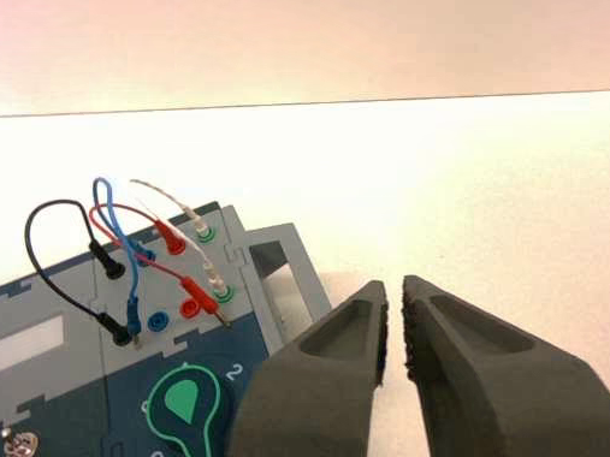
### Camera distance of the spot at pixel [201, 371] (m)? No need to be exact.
about 0.31 meters

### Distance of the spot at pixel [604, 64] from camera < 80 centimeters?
yes

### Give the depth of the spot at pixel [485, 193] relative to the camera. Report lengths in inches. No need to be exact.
about 18 inches

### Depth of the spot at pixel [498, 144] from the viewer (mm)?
about 475 millimeters

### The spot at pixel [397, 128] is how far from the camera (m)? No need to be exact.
about 0.51 meters

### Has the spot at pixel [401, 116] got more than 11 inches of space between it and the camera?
yes

